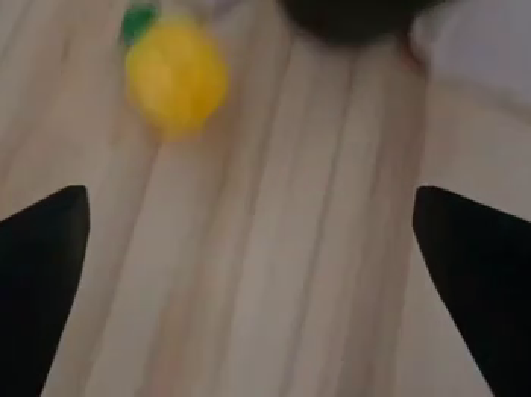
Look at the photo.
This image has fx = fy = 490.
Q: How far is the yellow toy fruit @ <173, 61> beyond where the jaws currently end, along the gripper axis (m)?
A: ~0.132 m
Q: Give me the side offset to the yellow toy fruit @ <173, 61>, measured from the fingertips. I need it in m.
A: Left 0.028 m
